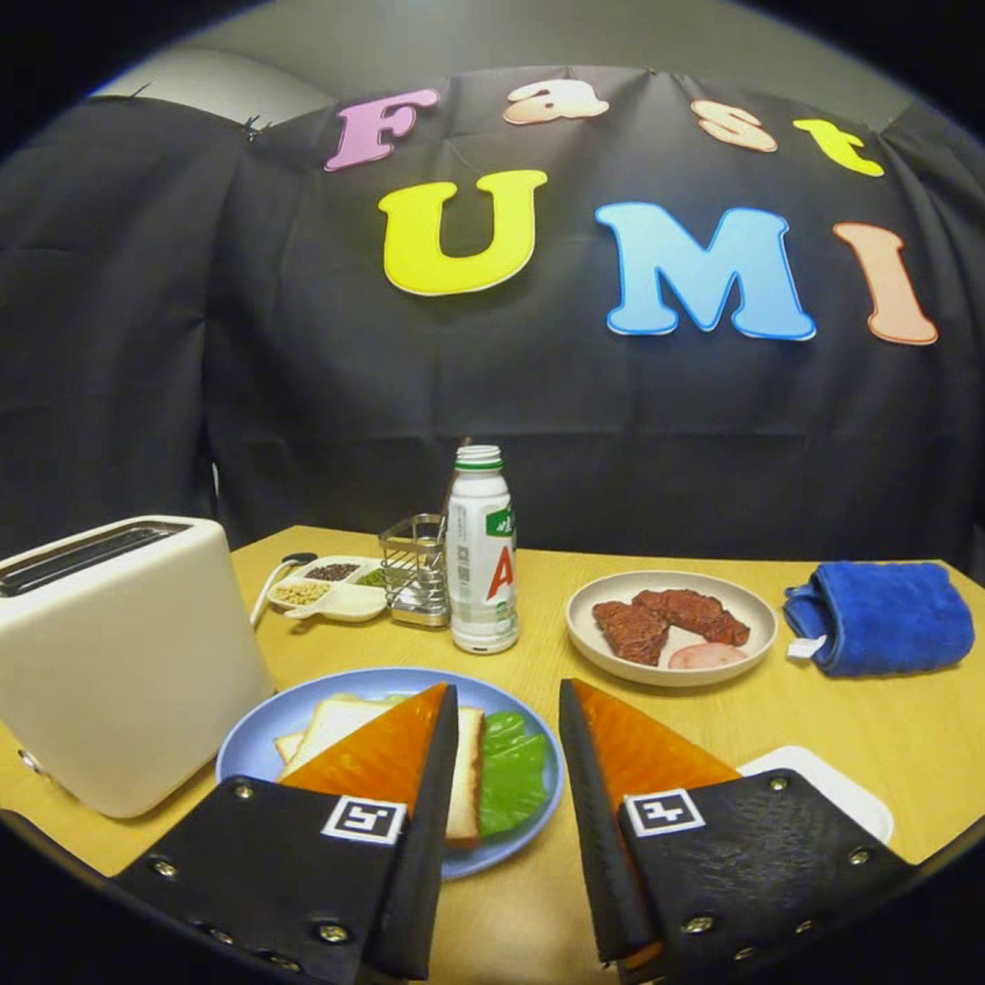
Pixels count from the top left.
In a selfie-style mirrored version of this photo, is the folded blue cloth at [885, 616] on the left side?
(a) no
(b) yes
b
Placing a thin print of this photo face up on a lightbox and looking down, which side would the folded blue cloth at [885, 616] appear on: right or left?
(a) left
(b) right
b
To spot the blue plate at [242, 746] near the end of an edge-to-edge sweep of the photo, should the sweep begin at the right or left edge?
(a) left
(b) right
b
